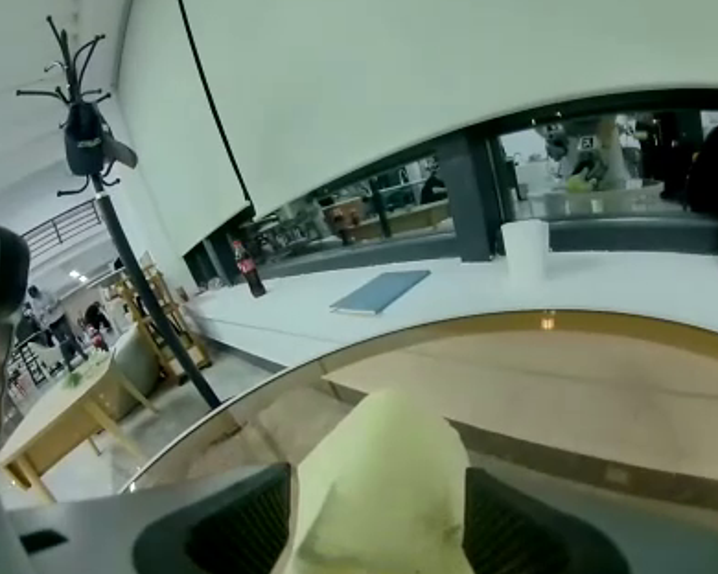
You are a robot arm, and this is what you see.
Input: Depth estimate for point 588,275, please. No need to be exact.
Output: Approximately 15 inches
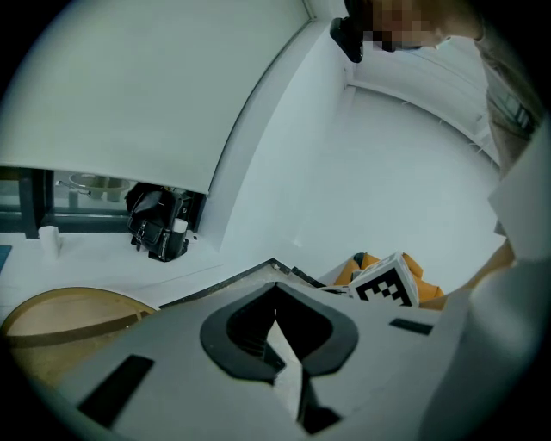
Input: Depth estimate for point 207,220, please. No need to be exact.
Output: Approximately 29 inches
